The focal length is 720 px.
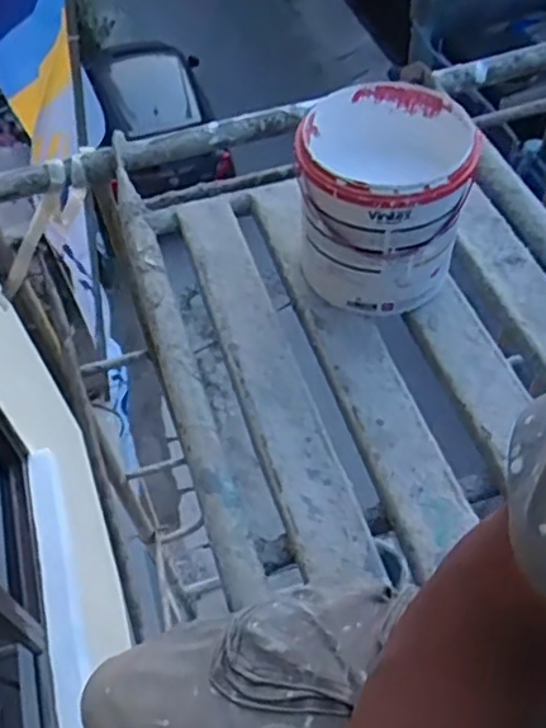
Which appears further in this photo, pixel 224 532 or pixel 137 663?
pixel 224 532

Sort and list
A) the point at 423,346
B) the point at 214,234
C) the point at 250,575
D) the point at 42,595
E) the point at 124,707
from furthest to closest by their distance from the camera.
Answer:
the point at 42,595
the point at 214,234
the point at 423,346
the point at 250,575
the point at 124,707

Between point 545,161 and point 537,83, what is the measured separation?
0.766ft

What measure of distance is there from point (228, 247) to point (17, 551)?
1.41m

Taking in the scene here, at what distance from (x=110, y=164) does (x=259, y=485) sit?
1.852 feet

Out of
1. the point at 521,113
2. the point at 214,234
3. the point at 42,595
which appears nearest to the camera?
the point at 214,234

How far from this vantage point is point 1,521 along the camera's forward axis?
1.99 m

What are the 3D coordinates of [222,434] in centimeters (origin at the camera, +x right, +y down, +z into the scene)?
(-5.3, 7.4, 75.5)

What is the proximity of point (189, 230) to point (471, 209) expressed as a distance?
378 millimetres

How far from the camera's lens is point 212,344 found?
2.665ft

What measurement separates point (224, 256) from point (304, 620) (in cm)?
49.3

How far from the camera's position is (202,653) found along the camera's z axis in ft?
1.83

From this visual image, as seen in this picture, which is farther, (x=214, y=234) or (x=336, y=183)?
(x=214, y=234)

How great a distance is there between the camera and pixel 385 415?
75.4cm

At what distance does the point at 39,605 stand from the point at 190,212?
1383 millimetres

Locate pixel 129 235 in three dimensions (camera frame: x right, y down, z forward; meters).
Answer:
(-0.189, -0.170, 0.938)

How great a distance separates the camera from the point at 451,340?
81.3 cm

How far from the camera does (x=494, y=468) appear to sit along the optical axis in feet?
2.41

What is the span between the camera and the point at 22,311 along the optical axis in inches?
48.40

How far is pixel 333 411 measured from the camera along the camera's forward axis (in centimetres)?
76.7

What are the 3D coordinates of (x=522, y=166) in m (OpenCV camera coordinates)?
(0.495, -0.391, 1.417)

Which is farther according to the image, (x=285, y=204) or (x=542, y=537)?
(x=285, y=204)

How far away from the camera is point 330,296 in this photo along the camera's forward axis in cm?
83.7
